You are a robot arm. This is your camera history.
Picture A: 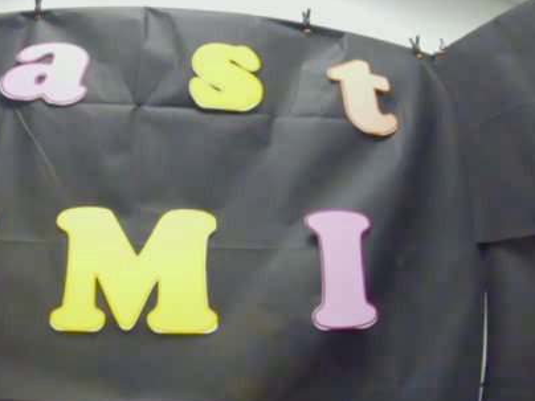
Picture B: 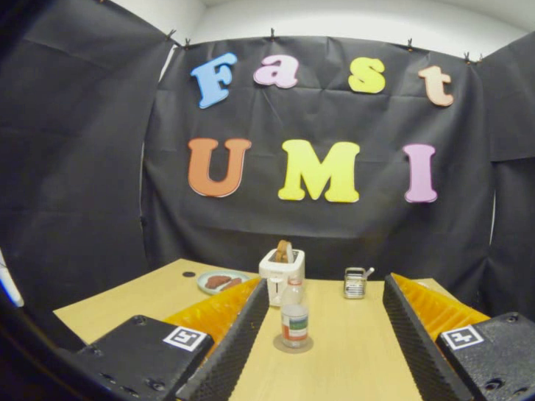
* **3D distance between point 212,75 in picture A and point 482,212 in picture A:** 84 cm
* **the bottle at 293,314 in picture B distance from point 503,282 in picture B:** 105 cm
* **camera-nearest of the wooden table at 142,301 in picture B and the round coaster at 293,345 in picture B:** the round coaster
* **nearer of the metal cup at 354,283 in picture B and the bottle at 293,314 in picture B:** the bottle
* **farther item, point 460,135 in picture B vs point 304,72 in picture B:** point 304,72 in picture B
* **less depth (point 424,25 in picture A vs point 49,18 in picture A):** point 49,18 in picture A
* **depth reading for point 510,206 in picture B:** 69 cm
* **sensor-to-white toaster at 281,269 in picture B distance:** 70 cm
